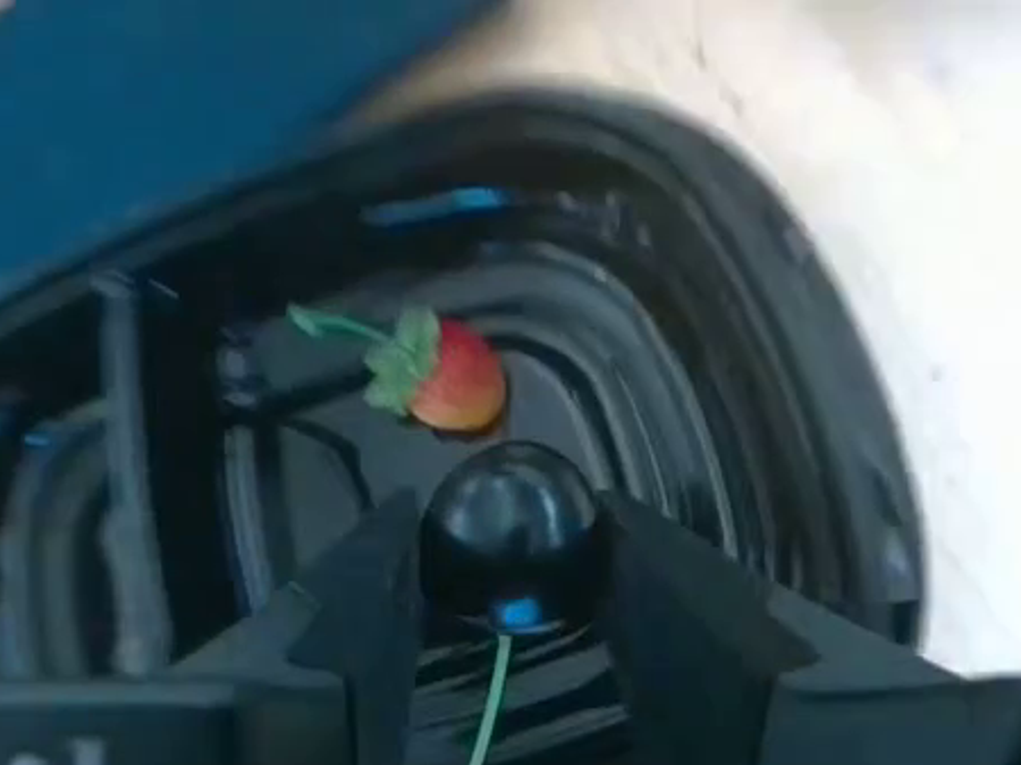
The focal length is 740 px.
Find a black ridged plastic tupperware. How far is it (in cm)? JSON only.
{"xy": [722, 409], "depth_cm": 14.9}
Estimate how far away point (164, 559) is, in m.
0.163
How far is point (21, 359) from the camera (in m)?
0.177
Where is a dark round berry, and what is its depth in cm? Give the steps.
Position in the image: (507, 539)
Opposite edges: (513, 441), (513, 634)
Size in the image = 634 - 441 = 193 px
Physical size: about 2.5 cm
Distance from the camera = focal length * physical size / size in the image = 740 * 2.5 / 193 = 9.6 cm
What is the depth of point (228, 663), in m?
0.059
